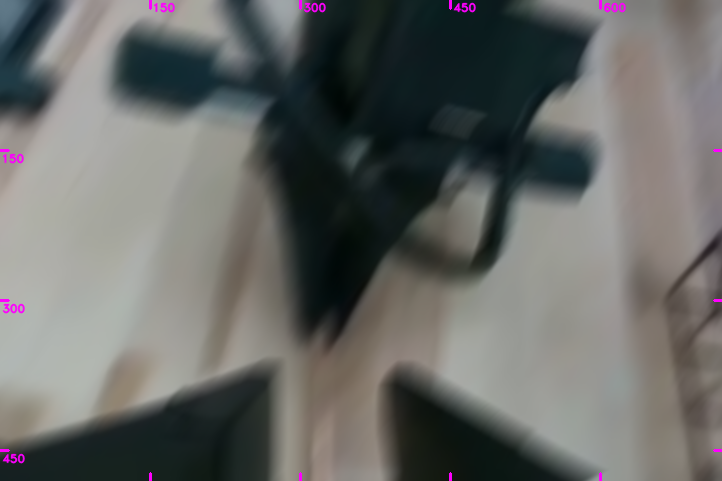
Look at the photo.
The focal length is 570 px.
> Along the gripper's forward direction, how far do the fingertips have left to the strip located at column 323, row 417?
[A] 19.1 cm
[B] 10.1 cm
[B] 10.1 cm
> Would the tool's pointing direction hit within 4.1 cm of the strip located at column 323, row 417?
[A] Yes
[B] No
[B] No
